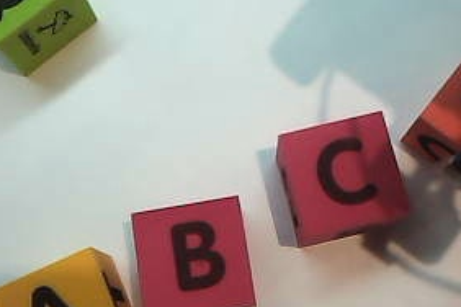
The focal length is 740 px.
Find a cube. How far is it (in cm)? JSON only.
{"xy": [340, 170], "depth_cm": 34.3}
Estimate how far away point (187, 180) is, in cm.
39.5
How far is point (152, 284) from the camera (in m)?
0.34
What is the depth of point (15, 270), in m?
0.39
